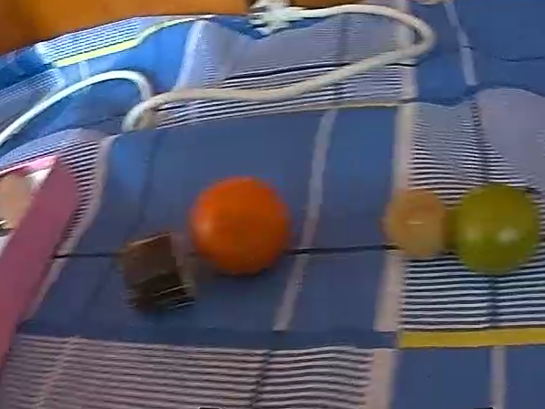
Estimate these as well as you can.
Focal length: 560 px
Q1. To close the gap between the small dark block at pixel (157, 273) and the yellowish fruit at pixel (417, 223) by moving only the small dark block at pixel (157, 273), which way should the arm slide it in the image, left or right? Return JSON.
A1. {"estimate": "right"}

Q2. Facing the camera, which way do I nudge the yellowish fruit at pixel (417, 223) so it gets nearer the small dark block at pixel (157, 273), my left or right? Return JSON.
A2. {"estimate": "right"}

